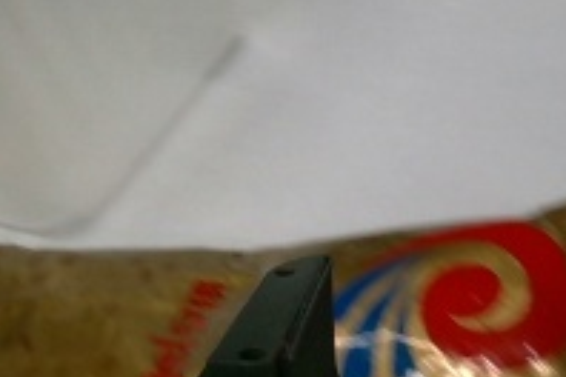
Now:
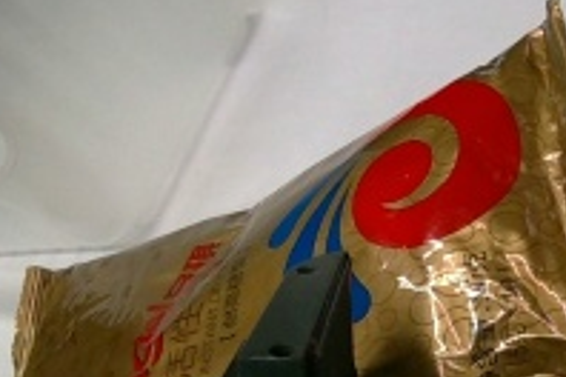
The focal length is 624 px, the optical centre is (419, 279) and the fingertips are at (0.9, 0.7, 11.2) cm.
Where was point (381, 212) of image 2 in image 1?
[452, 326]
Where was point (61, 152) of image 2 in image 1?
[28, 121]
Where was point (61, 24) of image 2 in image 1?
out of view
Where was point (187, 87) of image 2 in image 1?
[158, 85]
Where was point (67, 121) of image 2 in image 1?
[43, 89]
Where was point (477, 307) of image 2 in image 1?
out of view
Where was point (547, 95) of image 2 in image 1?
out of view
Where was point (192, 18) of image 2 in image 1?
[188, 22]
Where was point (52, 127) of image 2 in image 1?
[30, 93]
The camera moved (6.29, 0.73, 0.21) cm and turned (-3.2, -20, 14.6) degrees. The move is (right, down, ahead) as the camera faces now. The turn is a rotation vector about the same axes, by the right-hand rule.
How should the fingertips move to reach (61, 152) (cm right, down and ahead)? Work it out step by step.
Match in image 1: (28, 121)
Lens distortion: small
With the camera's turn undone = (28, 121) rotated by (3.2, 20, -14.6) degrees = (255, 174)
Parallax in x = 255 - 61 = 194 px
Pixels from centre = 255 - 419 = -164 px
Depth = (focal length × move right - pixels from centre × move ahead) / parallax = (624 × 6.29 - (-164) × 0.21) / 194 = (3924.96 - (-34.44)) / 194 = 3959.4 / 194 = 20.4 cm
Right of the camera = (x - centre x) × depth / focal length = (61 - 419) × 20.4 / 624 = -11.7 cm
Down from the camera = (y - centre y) × depth / focal length = (152 - 279) × 20.4 / 624 = -4.2 cm
Offset = (right, down, depth) - fingertips = (-11.7, -4.2, 20.4) - (0.9, 0.7, 11.2) = (-12.6, -4.9, 9.2) cm
Between the fingers? no
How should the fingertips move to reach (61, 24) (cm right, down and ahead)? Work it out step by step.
Match in image 1: out of view, so can't triangulate
Depth by eye ≈ 20.1 cm
Right of the camera ≈ -11.7 cm
Down from the camera ≈ -8.3 cm
Offset = (right, down, depth) - fingertips = (-11.7, -8.3, 20.1) - (0.9, 0.7, 11.2) = (-12.6, -9.0, 8.9) cm
Between the fingers? no
